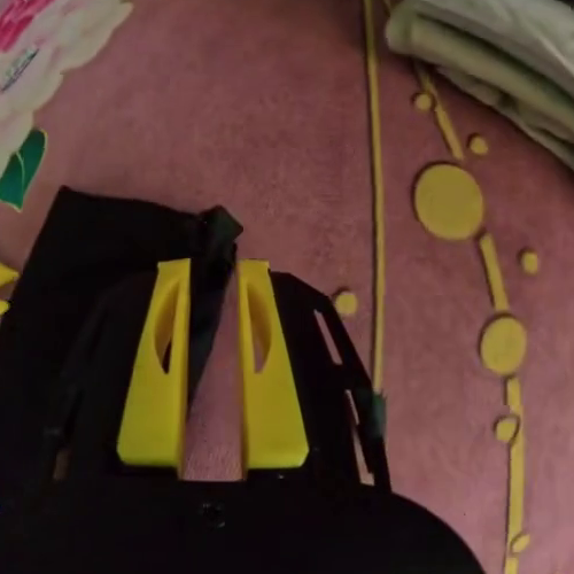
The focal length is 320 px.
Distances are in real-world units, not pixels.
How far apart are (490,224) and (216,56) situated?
0.303 m

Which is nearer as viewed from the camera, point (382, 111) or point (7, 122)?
point (382, 111)

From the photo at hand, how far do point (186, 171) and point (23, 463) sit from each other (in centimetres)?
33.4

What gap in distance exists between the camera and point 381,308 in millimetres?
214

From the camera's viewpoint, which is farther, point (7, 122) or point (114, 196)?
point (7, 122)

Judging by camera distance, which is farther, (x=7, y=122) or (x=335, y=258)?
(x=7, y=122)

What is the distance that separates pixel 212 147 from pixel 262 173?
56mm

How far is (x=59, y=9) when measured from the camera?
411 millimetres

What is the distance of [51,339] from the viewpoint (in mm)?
240

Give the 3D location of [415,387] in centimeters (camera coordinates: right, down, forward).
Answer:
(8.5, 6.4, 20.1)

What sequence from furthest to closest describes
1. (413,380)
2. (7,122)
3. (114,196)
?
(7,122) → (114,196) → (413,380)

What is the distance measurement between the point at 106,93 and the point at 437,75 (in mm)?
366

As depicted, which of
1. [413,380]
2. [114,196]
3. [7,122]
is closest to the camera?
[413,380]

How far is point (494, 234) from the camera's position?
8.16 inches

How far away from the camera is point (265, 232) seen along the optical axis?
23.7 centimetres

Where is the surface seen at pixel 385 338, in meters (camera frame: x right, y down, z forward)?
(0.065, 0.033, 0.210)

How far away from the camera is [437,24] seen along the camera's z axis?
189 mm

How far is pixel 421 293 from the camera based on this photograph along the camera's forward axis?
21.1 centimetres

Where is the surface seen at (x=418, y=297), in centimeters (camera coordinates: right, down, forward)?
(8.8, 0.8, 21.1)

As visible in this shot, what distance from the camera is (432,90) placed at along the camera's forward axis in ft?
0.768

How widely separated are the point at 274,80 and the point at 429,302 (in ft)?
0.755

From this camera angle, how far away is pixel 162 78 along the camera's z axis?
0.291m

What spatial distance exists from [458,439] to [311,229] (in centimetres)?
17.7
